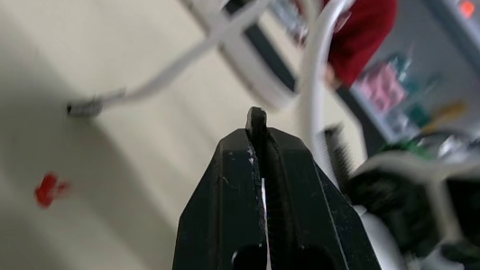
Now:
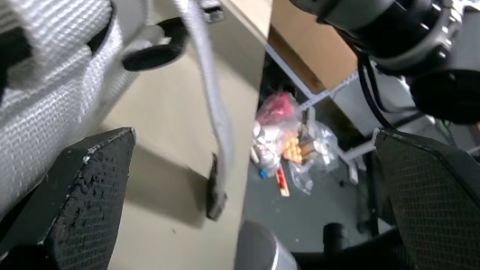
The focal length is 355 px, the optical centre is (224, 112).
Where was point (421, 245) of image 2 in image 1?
on the gripper
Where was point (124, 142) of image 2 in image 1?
on the gripper
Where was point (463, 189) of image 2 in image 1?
on the gripper
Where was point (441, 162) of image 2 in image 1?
on the gripper
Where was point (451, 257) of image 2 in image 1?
on the gripper
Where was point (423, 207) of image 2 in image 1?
on the gripper
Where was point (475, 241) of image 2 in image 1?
on the gripper
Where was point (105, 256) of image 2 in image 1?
on the gripper
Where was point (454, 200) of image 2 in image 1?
on the gripper
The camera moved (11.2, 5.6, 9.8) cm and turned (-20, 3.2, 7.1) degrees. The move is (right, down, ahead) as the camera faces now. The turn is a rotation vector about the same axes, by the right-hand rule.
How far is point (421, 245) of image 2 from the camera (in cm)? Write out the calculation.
Same point in image 1: it moves with the camera, so can't triangulate
Estimated depth ~ 7.7 cm
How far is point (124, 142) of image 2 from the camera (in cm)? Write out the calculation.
Same point in image 1: it moves with the camera, so can't triangulate
Estimated depth ~ 9.3 cm
